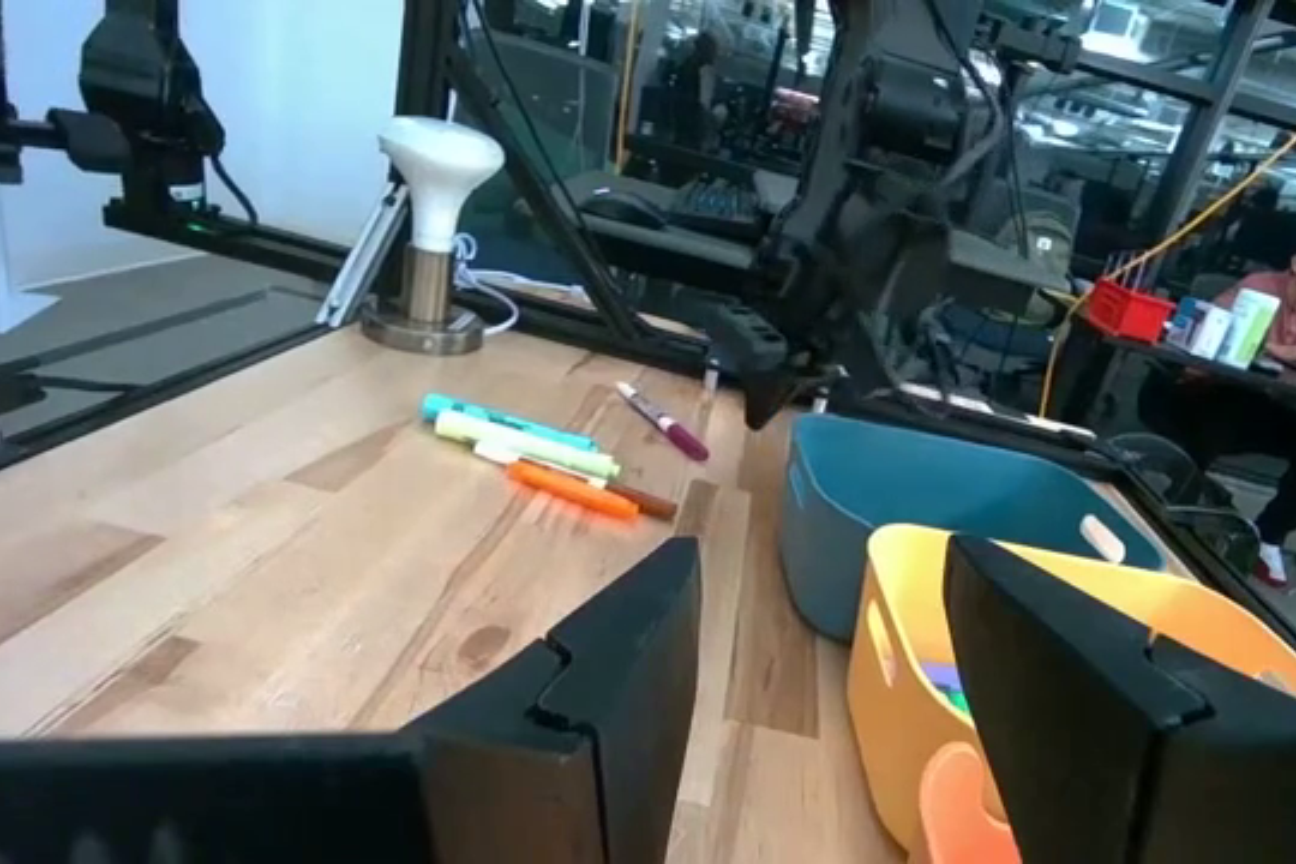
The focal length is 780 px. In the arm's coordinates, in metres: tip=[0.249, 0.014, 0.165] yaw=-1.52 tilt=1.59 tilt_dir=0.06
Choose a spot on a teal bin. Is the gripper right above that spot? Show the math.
Teal bin: pixel (874, 476)
Going straight down, the gripper lands: below the picture
Gap right in the picture ≈ 0.102 m
Gap up in the picture ≈ 0.374 m
Picture right, in the arm's axes = (cos(yaw), sin(yaw)) = (cos(-1.52), sin(-1.52)) = (0.051, -0.999)
Picture up, in the arm's axes = (-sin(yaw), cos(yaw)) = (0.999, 0.051)
Move = gap right × picture right + gap up × picture up = 0.102 × (0.051, -0.999) + 0.374 × (0.999, 0.051) = (0.379, -0.083) m
Goal = tip + move = (0.249, 0.014) + (0.379, -0.083) = (0.628, -0.069) m
Distance to move = √(0.379² + (-0.083)²) = 0.388 m
Lined up (within 0.02 m)? 0.388 ≥ 0.02, so no
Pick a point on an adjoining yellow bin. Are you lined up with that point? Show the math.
Adjoining yellow bin: pixel (906, 721)
Going straight down, the gripper lands: below the picture
Gap right in the picture ≈ 0.078 m
Gap up in the picture ≈ 0.135 m
Picture right, in the arm's axes = (cos(yaw), sin(yaw)) = (cos(-1.52), sin(-1.52)) = (0.051, -0.999)
Picture up, in the arm's axes = (-sin(yaw), cos(yaw)) = (0.999, 0.051)
Move = gap right × picture right + gap up × picture up = 0.078 × (0.051, -0.999) + 0.135 × (0.999, 0.051) = (0.139, -0.071) m
Goal = tip + move = (0.249, 0.014) + (0.139, -0.071) = (0.388, -0.057) m
Distance to move = √(0.139² + (-0.071)²) = 0.156 m
Lined up (within 0.02 m)? 0.156 ≥ 0.02, so no
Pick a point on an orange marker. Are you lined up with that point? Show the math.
Orange marker: pixel (560, 483)
Going straight down, the gripper lands: below the picture
Gap right in the picture ≈ -0.092 m
Gap up in the picture ≈ 0.341 m
Picture right, in the arm's axes = (cos(yaw), sin(yaw)) = (cos(-1.52), sin(-1.52)) = (0.051, -0.999)
Picture up, in the arm's axes = (-sin(yaw), cos(yaw)) = (0.999, 0.051)
Move = gap right × picture right + gap up × picture up = -0.092 × (0.051, -0.999) + 0.341 × (0.999, 0.051) = (0.336, 0.109) m
Goal = tip + move = (0.249, 0.014) + (0.336, 0.109) = (0.585, 0.123) m
Distance to move = √(0.336² + 0.109²) = 0.353 m
Lined up (within 0.02 m)? 0.353 ≥ 0.02, so no
